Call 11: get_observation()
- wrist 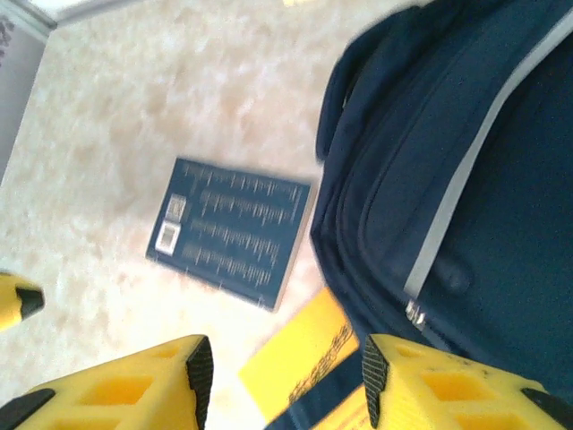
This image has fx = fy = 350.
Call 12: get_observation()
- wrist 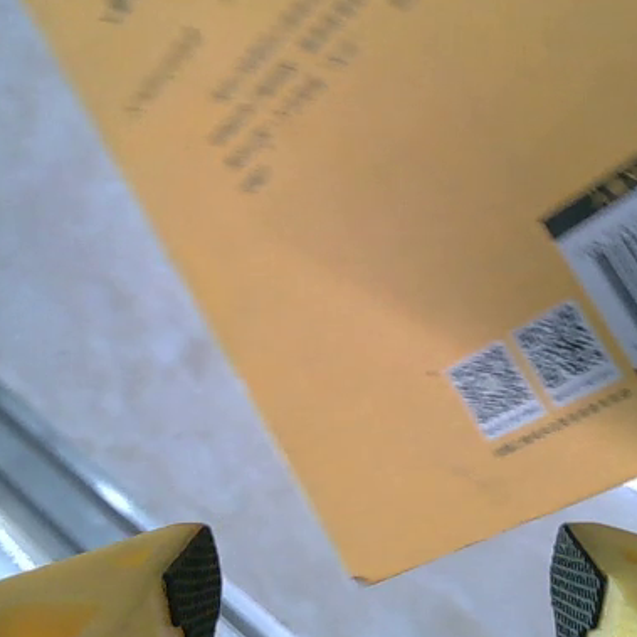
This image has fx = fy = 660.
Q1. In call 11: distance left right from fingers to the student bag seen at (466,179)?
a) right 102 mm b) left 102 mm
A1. a)

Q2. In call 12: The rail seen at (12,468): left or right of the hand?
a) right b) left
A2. b)

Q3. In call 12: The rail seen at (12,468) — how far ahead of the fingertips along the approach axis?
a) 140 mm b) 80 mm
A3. a)

